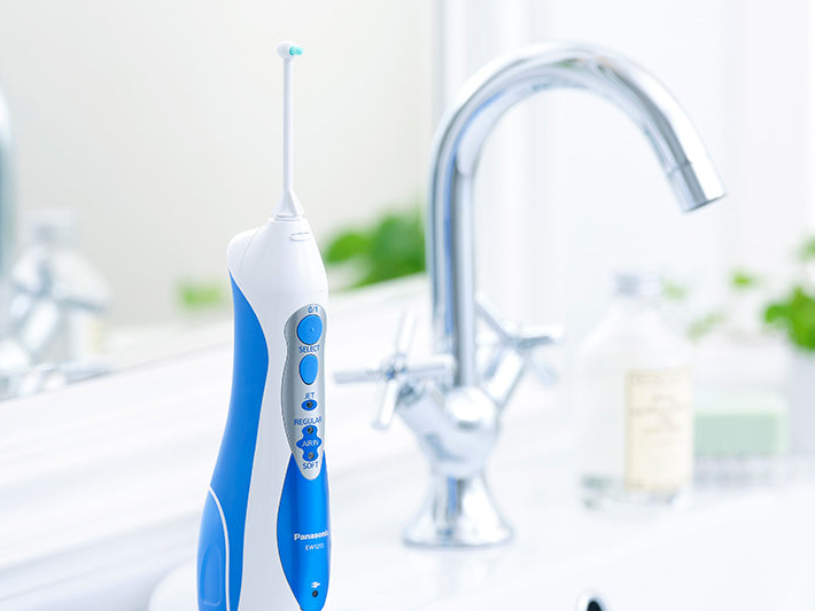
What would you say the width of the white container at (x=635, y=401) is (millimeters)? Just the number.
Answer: 72
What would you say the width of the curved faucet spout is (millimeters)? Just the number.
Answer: 160
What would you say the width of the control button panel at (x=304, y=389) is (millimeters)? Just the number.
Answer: 18
